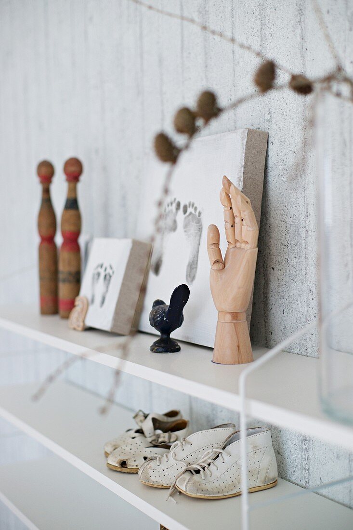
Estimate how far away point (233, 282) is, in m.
0.911
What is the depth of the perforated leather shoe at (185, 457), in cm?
105.0
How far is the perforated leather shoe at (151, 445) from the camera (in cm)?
117.8
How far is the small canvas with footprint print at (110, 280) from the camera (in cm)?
126.4
